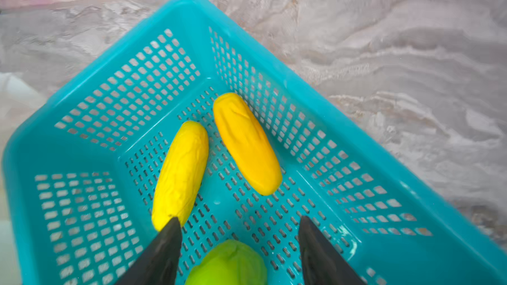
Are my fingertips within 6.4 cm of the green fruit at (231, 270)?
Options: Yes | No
No
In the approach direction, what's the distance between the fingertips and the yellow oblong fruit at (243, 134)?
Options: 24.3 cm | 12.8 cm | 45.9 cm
12.8 cm
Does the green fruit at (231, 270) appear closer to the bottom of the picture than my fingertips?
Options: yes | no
yes
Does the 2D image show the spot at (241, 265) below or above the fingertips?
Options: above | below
below
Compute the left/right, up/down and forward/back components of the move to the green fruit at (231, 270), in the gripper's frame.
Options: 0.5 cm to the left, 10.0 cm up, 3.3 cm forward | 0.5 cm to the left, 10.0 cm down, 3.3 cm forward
0.5 cm to the left, 10.0 cm down, 3.3 cm forward
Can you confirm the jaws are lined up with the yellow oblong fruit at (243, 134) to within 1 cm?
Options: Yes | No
No
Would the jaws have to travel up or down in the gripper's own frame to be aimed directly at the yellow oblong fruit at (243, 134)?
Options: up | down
down
